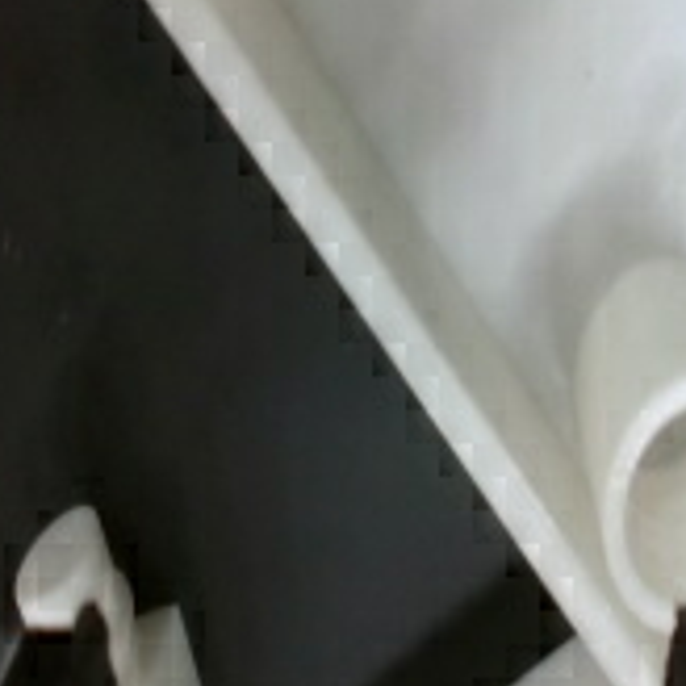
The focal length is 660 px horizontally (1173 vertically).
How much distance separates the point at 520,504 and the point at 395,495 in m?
0.04

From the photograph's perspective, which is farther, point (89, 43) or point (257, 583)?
point (257, 583)

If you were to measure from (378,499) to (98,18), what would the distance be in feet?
0.29

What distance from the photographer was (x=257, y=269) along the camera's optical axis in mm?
148

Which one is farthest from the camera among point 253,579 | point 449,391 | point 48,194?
point 253,579

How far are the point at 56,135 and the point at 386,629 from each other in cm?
10.4

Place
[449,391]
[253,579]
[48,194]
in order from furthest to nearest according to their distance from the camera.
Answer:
[253,579] → [48,194] → [449,391]

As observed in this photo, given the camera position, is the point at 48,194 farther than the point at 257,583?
No

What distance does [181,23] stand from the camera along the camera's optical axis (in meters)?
0.11

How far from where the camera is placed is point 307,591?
171mm

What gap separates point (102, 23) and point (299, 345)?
2.24 inches

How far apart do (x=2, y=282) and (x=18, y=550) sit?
1.74 inches

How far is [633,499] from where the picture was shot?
147mm

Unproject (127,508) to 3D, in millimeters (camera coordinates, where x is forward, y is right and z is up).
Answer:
(169, -55, -24)

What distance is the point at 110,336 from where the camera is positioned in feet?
0.51

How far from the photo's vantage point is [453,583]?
0.546ft

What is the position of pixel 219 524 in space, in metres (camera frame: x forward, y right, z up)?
(0.168, -0.031, -0.026)

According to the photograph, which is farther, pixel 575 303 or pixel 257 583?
pixel 257 583

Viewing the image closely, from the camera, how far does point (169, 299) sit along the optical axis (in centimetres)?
15.2

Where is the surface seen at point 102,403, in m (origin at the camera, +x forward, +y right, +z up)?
(0.161, -0.058, -0.008)

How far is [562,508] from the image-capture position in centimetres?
13.8

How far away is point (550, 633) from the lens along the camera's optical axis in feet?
0.55
